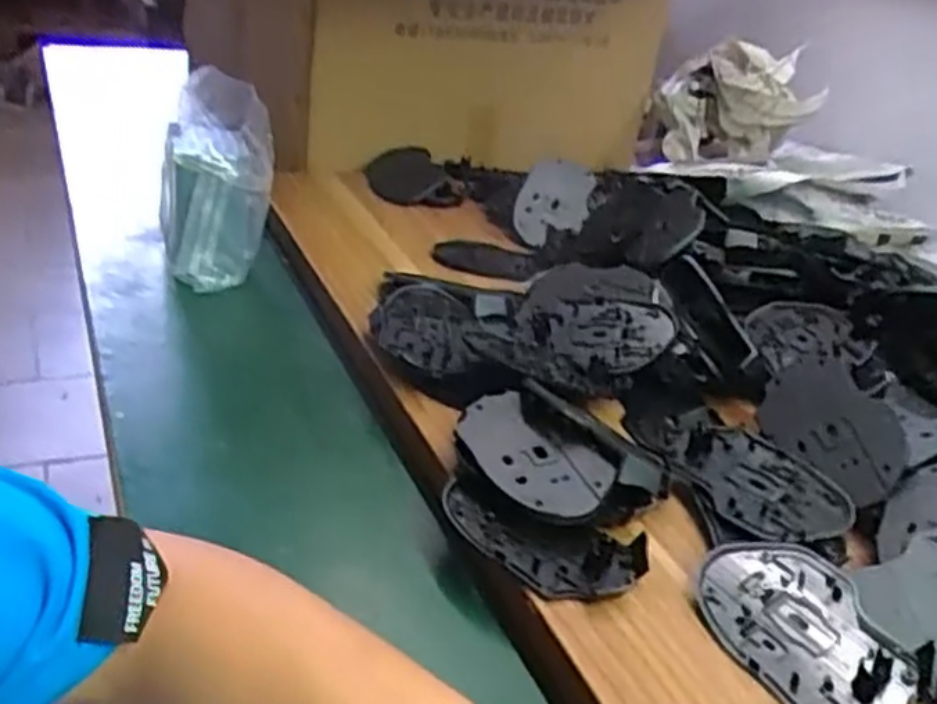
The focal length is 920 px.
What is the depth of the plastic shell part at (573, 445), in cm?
53.8
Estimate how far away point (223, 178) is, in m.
0.74
